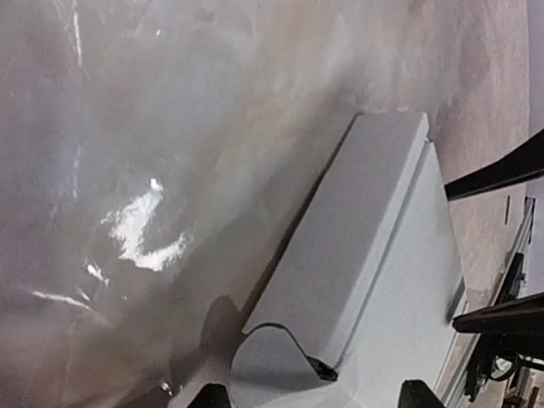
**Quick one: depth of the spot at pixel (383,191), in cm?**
12 centimetres.

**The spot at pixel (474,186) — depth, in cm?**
17 centimetres.

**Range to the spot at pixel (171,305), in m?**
0.10 metres.

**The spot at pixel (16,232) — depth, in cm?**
7 centimetres.

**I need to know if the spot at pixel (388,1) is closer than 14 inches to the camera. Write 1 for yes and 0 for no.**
1

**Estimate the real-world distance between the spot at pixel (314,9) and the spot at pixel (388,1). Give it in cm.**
5 centimetres.

